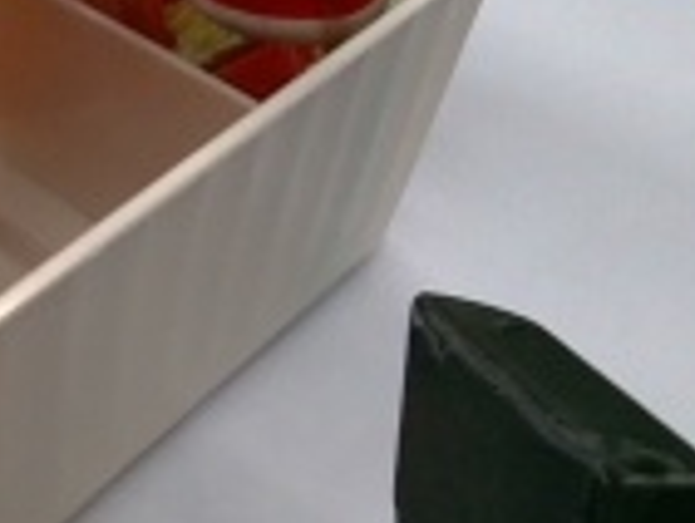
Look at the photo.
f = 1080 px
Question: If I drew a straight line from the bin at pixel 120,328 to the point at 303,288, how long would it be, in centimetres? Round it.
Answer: Measured in 3D, the distance from the bin at pixel 120,328 to the point at 303,288 is 8cm.

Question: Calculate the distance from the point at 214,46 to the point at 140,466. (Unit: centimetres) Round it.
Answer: The real-world distance between the point at 214,46 and the point at 140,466 is approximately 9cm.

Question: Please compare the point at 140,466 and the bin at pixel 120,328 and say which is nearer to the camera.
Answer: From the camera's viewpoint, the closer of the point at 140,466 and the bin at pixel 120,328 is the bin at pixel 120,328.

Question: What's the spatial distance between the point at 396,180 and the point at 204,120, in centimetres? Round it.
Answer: The point at 396,180 and the point at 204,120 sit about 5cm from each other.

